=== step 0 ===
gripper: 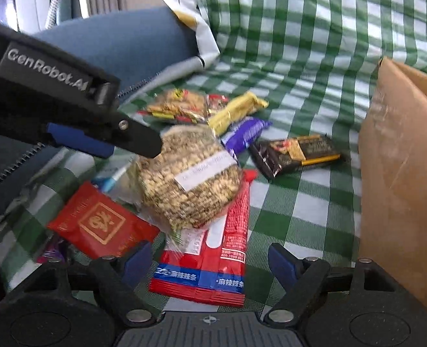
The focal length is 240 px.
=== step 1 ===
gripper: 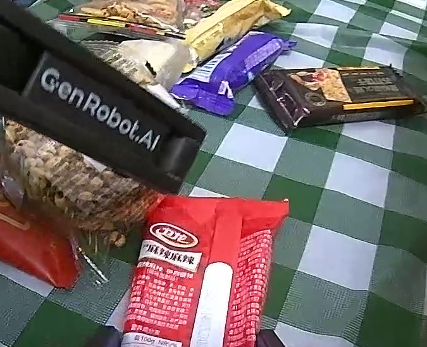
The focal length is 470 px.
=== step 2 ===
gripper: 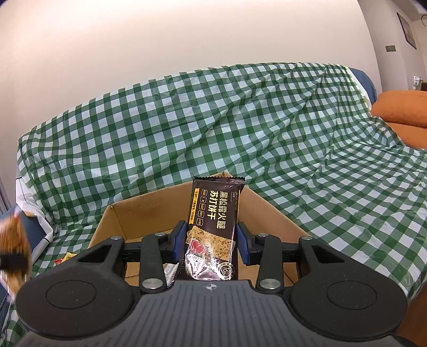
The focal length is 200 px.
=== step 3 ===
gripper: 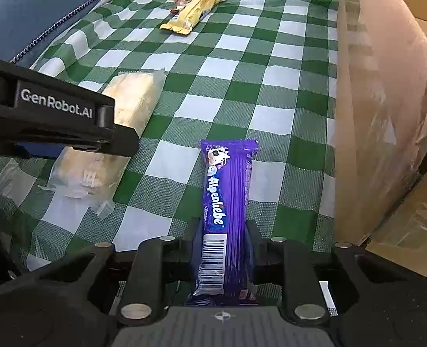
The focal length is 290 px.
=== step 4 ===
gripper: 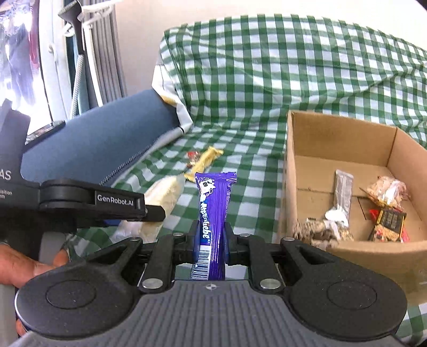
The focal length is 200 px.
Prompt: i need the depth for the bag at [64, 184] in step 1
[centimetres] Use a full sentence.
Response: The bag at [64, 184] in step 1 has a depth from the camera of 18.0 cm.

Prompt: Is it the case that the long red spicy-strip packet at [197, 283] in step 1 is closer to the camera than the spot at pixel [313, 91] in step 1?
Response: yes

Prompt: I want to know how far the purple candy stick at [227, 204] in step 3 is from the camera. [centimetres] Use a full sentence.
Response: The camera depth at the purple candy stick at [227, 204] in step 3 is 14.3 cm.

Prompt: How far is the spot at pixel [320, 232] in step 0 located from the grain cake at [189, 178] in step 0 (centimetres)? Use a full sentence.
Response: As the crow flies, the spot at pixel [320, 232] in step 0 to the grain cake at [189, 178] in step 0 is 12.2 cm.

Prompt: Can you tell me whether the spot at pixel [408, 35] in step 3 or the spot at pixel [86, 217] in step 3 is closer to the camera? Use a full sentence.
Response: Between the spot at pixel [408, 35] in step 3 and the spot at pixel [86, 217] in step 3, the one more in the foreground is the spot at pixel [408, 35] in step 3.

